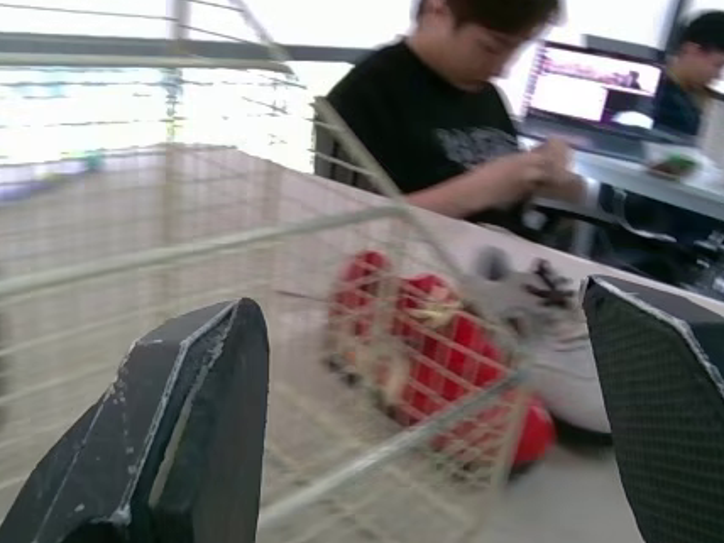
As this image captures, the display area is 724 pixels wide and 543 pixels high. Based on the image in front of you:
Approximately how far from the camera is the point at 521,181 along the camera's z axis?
1.010 metres

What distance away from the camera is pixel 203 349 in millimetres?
74

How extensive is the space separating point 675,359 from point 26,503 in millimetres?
68

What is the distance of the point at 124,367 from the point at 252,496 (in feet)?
0.079

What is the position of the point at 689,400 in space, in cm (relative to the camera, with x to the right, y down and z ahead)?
(3.5, 1.4, 7.1)

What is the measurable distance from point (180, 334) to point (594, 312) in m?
0.062

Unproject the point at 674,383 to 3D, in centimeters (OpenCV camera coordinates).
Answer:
(3.5, 1.2, 7.5)

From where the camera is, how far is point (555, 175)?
1.031 metres

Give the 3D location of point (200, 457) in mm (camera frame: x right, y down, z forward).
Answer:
(-15, 17, 62)

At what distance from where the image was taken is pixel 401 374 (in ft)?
1.163

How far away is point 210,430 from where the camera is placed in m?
0.066

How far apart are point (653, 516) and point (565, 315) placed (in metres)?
0.399

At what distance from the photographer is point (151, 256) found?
0.204 m

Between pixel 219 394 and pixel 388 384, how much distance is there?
0.298m

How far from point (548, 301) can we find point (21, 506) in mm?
447

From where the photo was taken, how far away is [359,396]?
386mm

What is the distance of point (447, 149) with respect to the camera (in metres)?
1.029

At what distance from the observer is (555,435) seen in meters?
0.400
